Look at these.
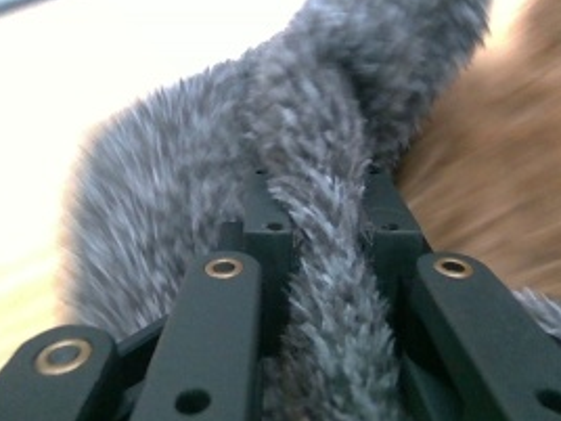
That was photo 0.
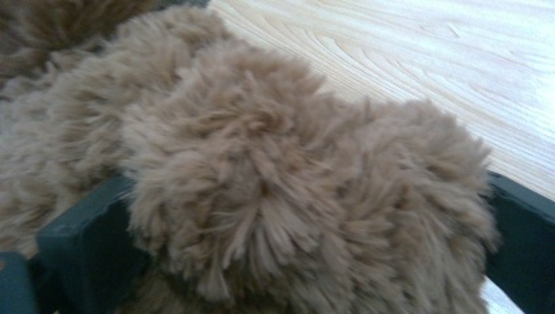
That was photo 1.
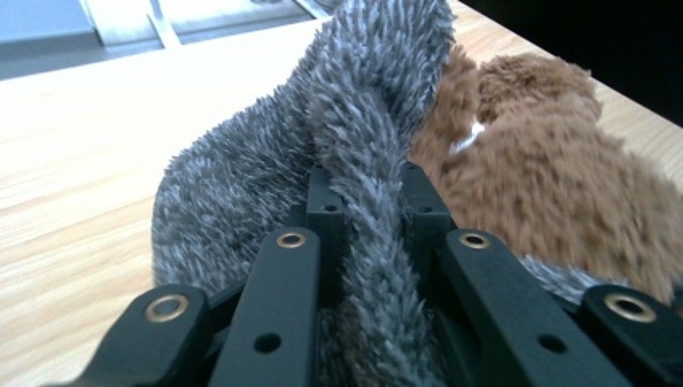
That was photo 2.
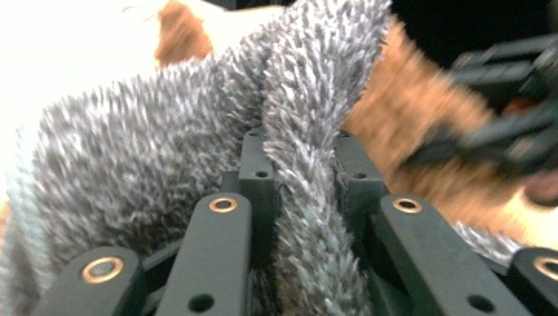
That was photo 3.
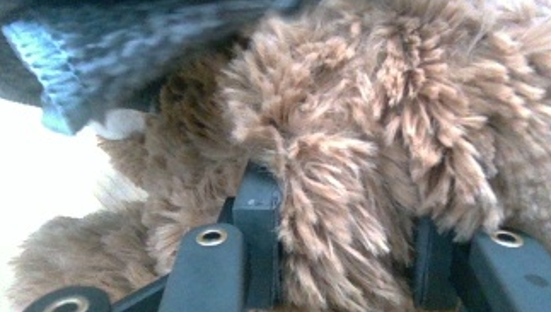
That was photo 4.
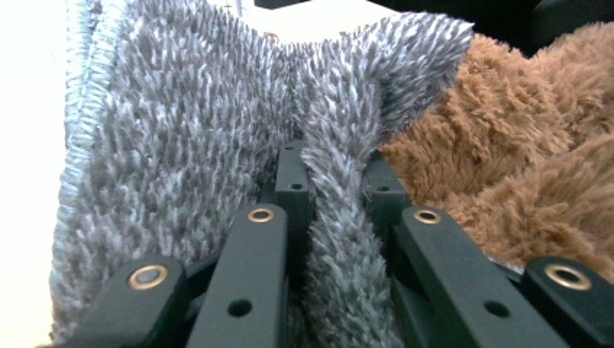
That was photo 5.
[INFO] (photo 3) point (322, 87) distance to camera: 9 centimetres.
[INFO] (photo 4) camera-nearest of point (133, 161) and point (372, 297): Point (372, 297).
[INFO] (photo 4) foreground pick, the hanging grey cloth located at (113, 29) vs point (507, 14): Point (507, 14).
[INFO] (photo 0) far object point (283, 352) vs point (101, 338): Point (283, 352).
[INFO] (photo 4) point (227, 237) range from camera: 7 centimetres.
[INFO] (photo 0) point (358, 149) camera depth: 10 centimetres.
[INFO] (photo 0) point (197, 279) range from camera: 7 centimetres.
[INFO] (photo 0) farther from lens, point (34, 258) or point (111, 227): Point (34, 258).
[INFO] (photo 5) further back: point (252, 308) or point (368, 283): Point (368, 283).
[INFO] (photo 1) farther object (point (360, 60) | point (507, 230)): Point (360, 60).
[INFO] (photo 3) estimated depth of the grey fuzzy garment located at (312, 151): 9 centimetres.
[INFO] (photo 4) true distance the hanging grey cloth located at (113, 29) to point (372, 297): 9 centimetres.
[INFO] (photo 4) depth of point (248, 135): 8 centimetres.
